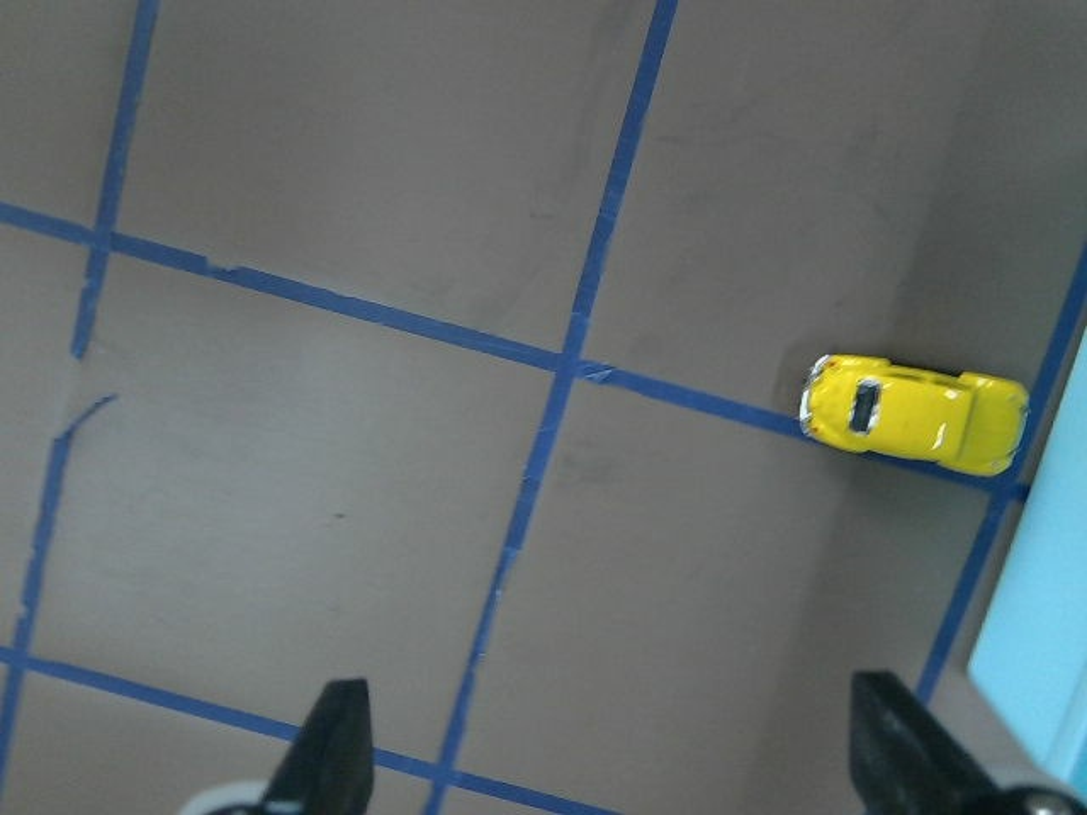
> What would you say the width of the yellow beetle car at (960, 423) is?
4.2 cm
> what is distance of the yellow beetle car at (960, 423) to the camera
37.1 cm
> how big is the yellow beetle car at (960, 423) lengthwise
10.5 cm
